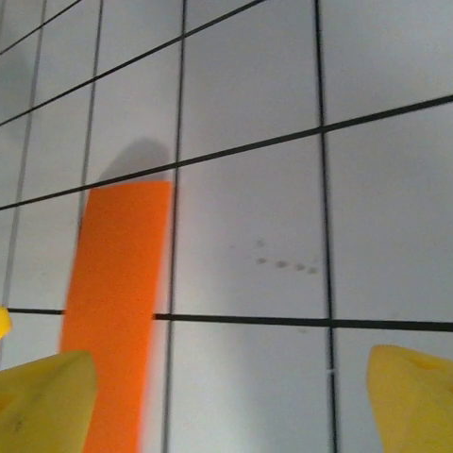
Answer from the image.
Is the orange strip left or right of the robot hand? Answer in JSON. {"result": "left"}
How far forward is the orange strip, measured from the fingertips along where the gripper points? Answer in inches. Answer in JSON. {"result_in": 5.8}
